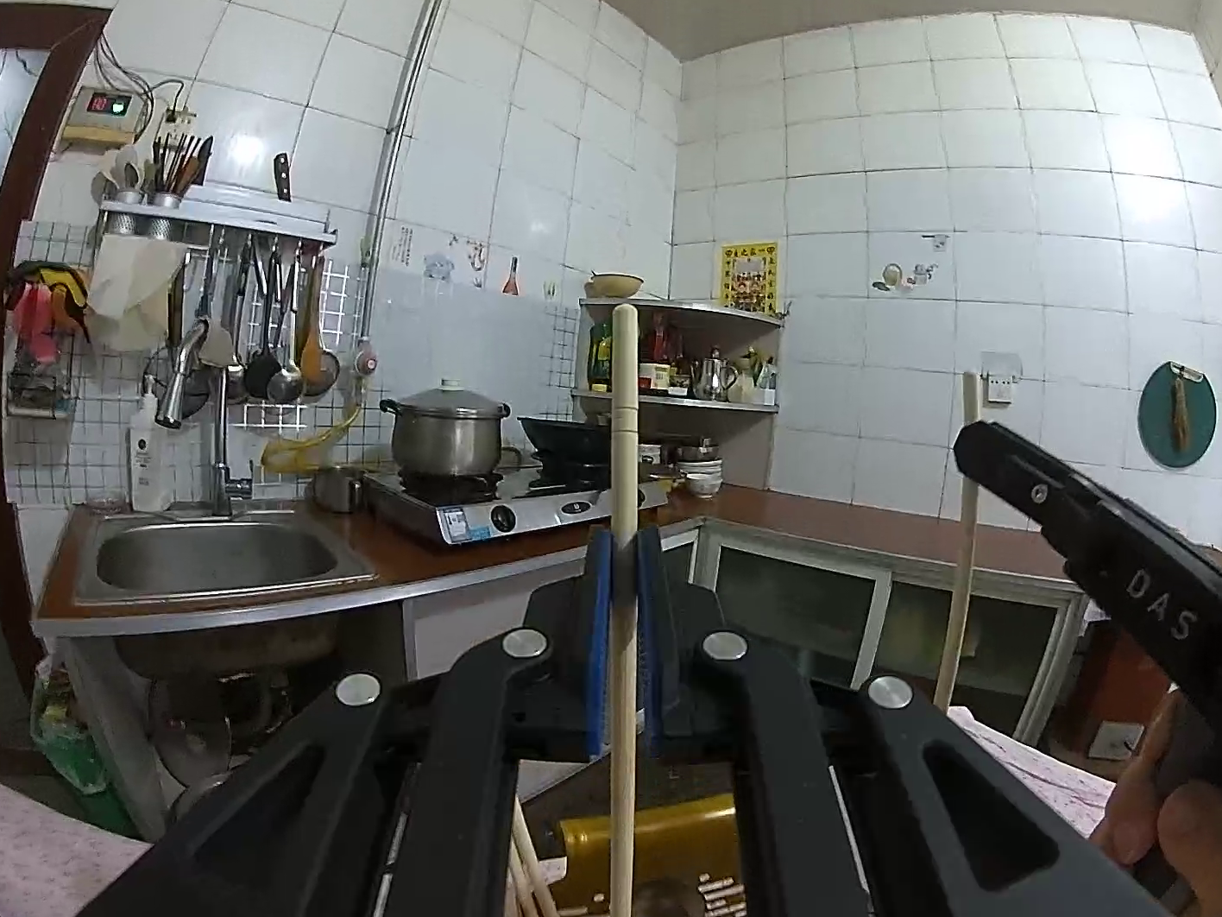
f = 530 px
(1) Work out how far the pot at [447, 432] is from the camera's viewpoint.
A. 53 cm
B. 205 cm
C. 104 cm
Solution: C
(2) the pot at [447, 432] broader than 40 cm
A. Yes
B. No
Solution: B
